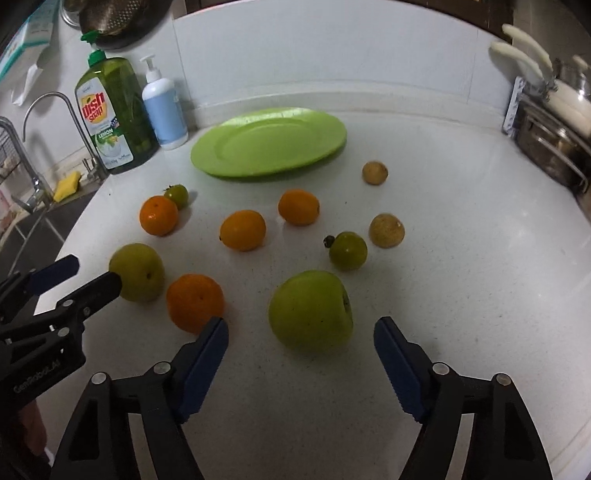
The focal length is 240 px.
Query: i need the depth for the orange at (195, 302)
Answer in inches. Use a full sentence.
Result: From the viewpoint of this photo, the orange at (195, 302) is 5.5 in away.
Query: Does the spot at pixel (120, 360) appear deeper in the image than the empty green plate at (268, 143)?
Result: no
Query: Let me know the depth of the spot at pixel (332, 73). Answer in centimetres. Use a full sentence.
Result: The spot at pixel (332, 73) sits 37.0 cm from the camera.
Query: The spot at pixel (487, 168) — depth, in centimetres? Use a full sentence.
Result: In this image, the depth of the spot at pixel (487, 168) is roughly 27.9 cm.
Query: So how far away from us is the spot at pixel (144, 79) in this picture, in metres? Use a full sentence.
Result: The z-distance from the camera to the spot at pixel (144, 79) is 0.333 m.
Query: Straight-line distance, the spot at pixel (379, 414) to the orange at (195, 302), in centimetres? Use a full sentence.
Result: Measured in 3D, the distance from the spot at pixel (379, 414) to the orange at (195, 302) is 13.5 cm.
